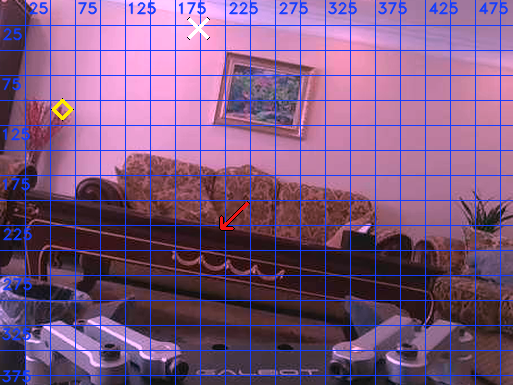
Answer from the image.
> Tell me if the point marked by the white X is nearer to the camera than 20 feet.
yes
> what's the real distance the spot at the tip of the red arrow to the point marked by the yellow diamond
Best guess: 9.0 feet.
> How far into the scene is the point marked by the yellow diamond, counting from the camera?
About 12.5 feet from the camera.
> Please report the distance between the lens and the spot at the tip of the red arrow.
5.7 feet from the camera.
